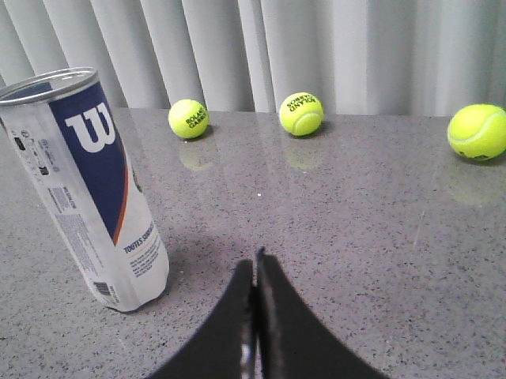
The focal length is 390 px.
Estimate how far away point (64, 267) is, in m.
0.437
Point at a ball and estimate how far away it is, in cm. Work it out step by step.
Position in the image: (477, 128)
Edge pixels: (476, 104), (476, 159)
Size in the image = 159 - 104 = 55 px
Physical size ≈ 6.4 cm
Depth = focal length * physical size / size in the image = 390 * 6.4 / 55 = 45.4 cm
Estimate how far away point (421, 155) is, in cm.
50.6
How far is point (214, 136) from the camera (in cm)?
68.3
